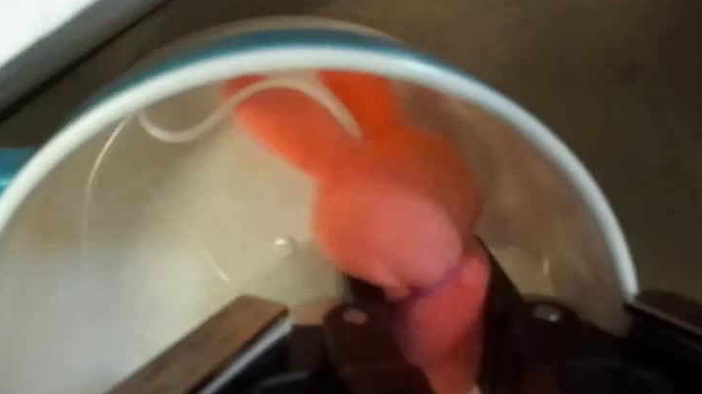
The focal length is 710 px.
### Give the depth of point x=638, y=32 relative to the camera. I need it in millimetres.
about 167 millimetres

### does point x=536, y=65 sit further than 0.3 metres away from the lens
no

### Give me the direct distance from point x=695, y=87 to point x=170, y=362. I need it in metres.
about 0.136 metres

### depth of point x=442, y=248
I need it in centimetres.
about 14.1 centimetres

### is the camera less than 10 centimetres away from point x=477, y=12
no

